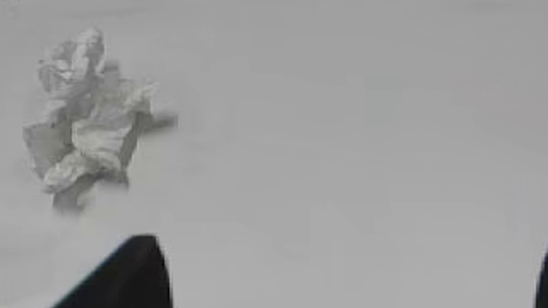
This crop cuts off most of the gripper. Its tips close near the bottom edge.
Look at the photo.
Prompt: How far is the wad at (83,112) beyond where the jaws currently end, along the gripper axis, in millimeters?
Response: about 238 millimeters

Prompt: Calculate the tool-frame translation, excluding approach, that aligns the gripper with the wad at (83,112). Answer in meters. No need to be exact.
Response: left by 0.12 meters, then down by 0.07 meters

